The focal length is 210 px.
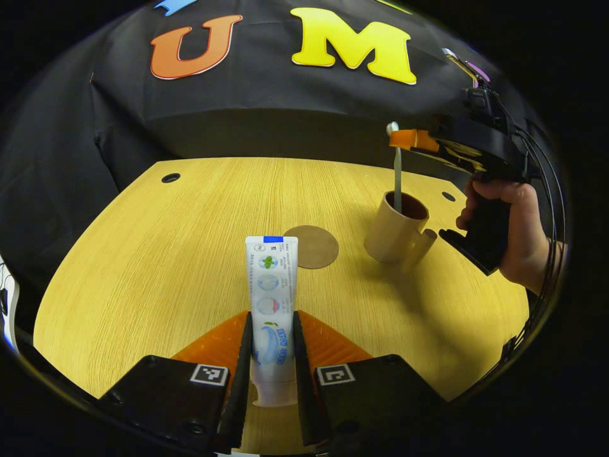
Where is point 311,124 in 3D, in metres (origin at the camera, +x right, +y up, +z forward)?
(0.027, 0.297, 0.450)

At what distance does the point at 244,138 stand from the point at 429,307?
561 mm

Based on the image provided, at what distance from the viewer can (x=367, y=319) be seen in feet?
0.70

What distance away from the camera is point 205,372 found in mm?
54

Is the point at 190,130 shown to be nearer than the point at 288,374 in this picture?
No

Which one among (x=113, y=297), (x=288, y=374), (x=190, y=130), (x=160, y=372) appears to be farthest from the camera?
(x=190, y=130)

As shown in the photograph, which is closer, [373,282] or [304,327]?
[304,327]

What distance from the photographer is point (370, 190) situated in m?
0.44

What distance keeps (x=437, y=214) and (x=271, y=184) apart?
38.7cm

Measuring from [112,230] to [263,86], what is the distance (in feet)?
1.61

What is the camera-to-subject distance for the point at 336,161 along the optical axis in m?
0.54

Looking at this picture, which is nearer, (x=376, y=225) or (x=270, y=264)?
(x=270, y=264)

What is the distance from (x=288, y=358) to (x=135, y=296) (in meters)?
0.22

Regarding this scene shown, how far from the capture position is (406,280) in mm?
262

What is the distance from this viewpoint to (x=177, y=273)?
0.23m

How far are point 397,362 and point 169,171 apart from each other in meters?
0.58

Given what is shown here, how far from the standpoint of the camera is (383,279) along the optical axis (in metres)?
0.26

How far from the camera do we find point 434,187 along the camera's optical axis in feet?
1.69

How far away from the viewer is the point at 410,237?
0.796 feet

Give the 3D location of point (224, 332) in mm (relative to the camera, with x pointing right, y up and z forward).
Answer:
(-47, -74, 104)

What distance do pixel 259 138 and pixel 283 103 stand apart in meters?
0.12

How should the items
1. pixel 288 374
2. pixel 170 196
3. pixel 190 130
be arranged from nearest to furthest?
pixel 288 374 < pixel 170 196 < pixel 190 130

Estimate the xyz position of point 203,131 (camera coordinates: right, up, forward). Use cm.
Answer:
(-25.2, 29.4, 42.8)
